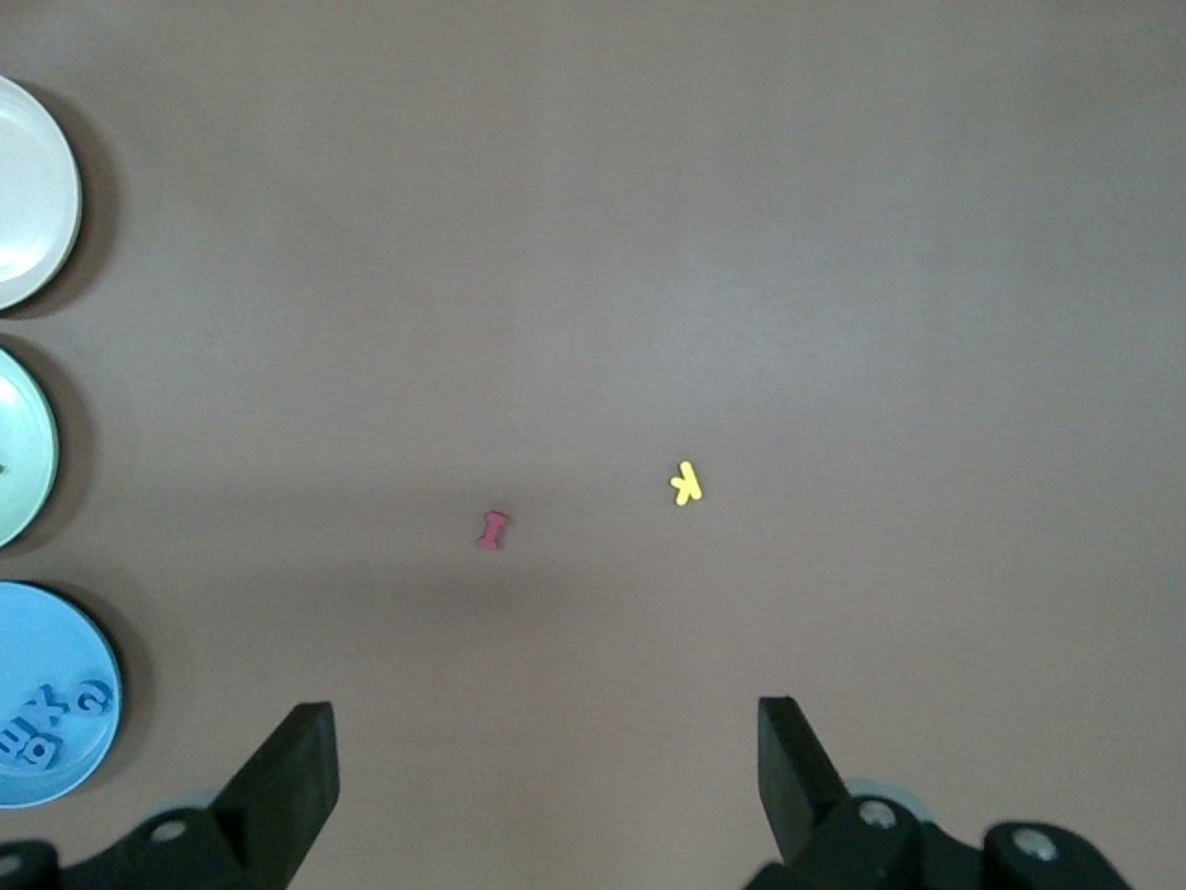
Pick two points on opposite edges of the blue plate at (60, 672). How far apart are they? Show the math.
True size ≈ 17.1 cm
Edges: (61, 599), (61, 796)
Apparent size = 796 - 599 = 197 px
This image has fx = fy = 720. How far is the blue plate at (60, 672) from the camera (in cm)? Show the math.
Distance from the camera = focal length · true size / apparent size = 720 · 17.1 / 197 = 62.5 cm
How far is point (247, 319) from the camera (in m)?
0.609
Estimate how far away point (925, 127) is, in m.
0.586
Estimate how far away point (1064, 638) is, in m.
0.614
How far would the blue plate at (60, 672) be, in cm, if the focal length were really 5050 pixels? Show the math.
Distance from the camera = focal length · true size / apparent size = 5050 · 17.1 / 197 = 438.4 cm
